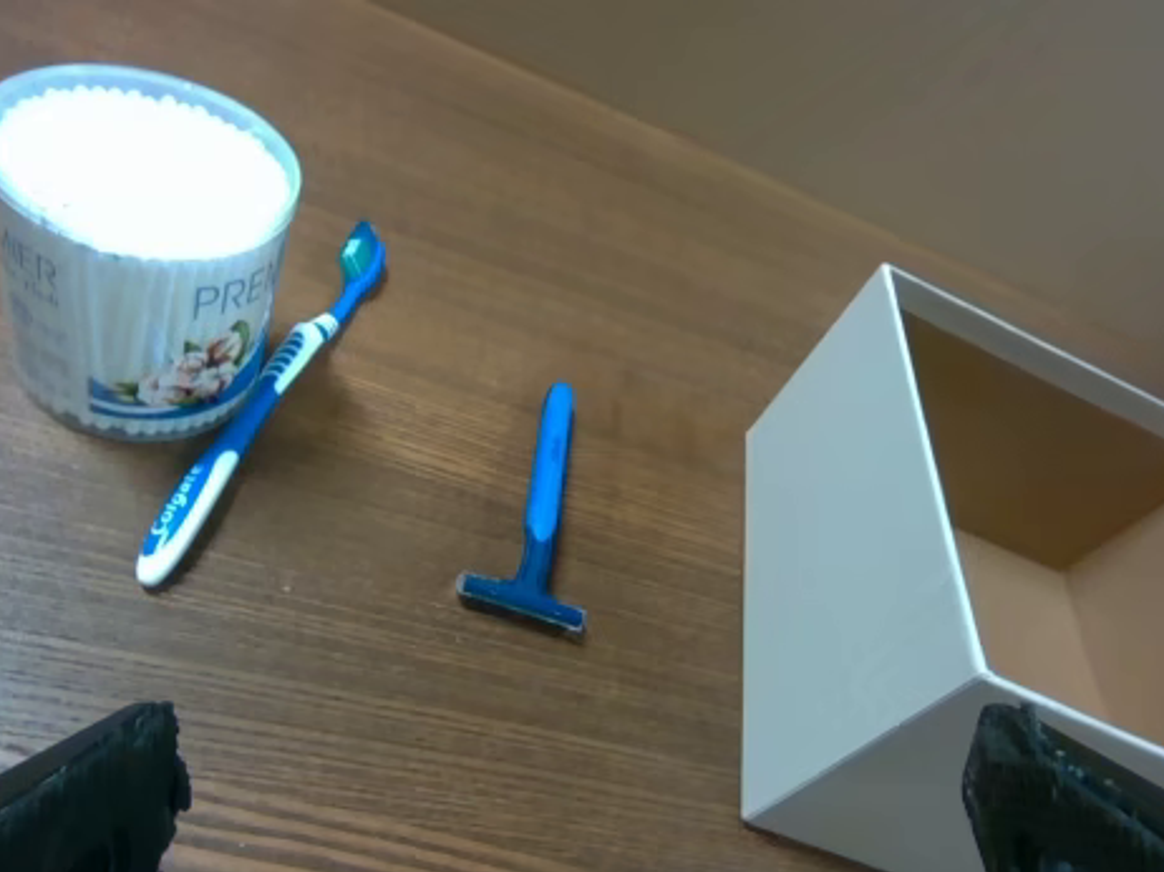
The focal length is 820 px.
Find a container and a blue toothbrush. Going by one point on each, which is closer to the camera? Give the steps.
Container: pixel (119, 316), depth ≈ 21.7 cm
Blue toothbrush: pixel (192, 500), depth ≈ 24.1 cm
Compare the depths: 21.7 < 24.1
Answer: container
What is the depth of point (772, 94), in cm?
56.0
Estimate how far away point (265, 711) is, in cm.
21.9
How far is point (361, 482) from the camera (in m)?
0.281
